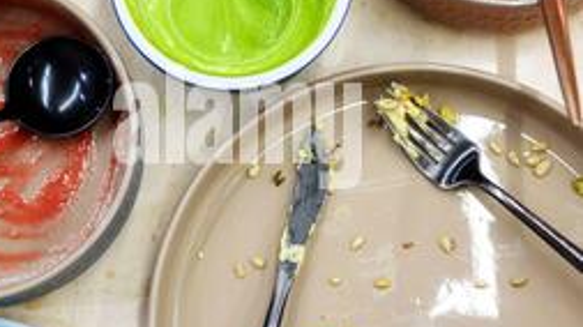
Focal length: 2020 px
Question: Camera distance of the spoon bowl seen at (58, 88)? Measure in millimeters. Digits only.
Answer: 915

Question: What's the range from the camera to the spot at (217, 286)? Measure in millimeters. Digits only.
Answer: 942

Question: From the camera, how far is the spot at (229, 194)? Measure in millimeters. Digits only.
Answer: 943

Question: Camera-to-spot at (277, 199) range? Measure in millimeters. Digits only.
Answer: 943

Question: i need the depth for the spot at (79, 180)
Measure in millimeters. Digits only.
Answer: 931

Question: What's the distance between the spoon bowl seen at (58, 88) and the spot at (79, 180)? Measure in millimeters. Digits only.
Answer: 46

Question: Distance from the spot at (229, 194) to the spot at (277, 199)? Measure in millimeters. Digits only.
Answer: 23

